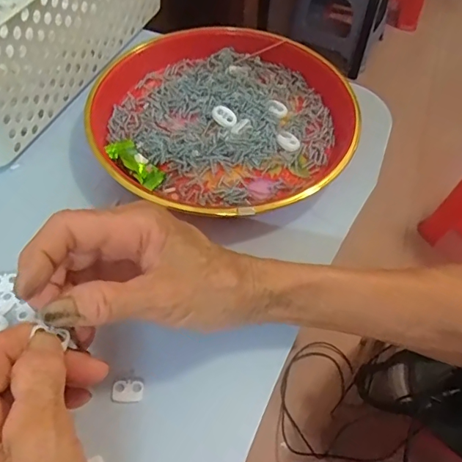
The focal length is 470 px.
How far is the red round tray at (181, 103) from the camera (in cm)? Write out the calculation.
Edges: (84, 121), (360, 121)
Actual size: about 23.8 cm
Apparent size = 360 - 84 = 276 px
Distance from the camera = focal length * actual size / apparent size = 470 * 23.8 / 276 = 40.5 cm
